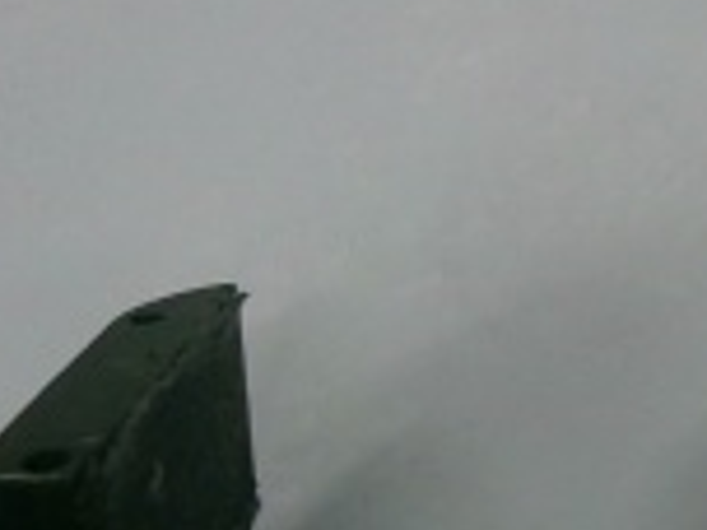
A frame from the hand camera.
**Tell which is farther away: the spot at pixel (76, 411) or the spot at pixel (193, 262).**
The spot at pixel (193, 262).

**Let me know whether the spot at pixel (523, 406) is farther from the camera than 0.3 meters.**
No.

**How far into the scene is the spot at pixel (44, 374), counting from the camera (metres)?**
0.134 meters.

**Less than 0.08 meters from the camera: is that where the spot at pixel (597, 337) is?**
No.

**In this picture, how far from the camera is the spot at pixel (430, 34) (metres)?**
0.155 meters.

